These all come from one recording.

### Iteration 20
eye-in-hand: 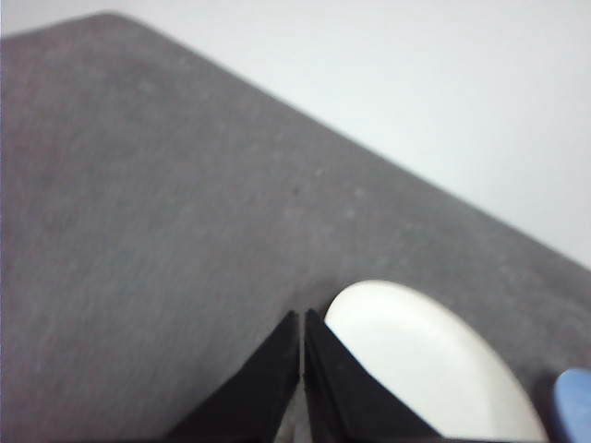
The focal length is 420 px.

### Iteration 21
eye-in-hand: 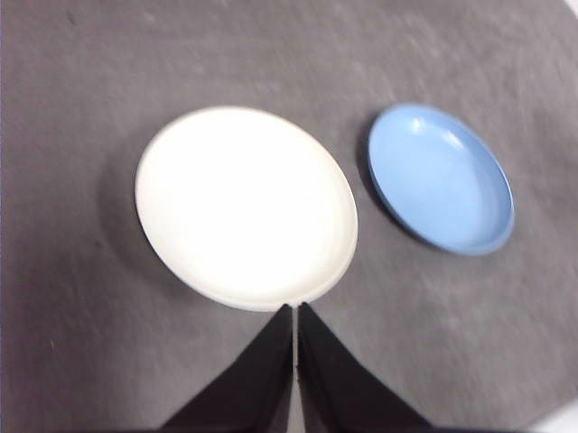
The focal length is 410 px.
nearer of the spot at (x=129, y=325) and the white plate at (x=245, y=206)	The spot at (x=129, y=325)
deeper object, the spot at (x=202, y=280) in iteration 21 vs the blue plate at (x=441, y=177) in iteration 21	The blue plate at (x=441, y=177) in iteration 21
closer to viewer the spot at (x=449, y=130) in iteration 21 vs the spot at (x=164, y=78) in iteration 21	The spot at (x=164, y=78) in iteration 21
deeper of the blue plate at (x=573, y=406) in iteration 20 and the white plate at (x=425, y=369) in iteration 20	The blue plate
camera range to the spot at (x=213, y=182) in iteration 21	39 cm
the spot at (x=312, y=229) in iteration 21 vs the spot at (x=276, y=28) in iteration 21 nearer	The spot at (x=312, y=229) in iteration 21
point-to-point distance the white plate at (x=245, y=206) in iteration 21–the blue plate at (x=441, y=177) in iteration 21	26 cm
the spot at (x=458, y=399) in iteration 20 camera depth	35 cm
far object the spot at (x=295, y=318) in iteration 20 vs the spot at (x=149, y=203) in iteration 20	The spot at (x=149, y=203) in iteration 20
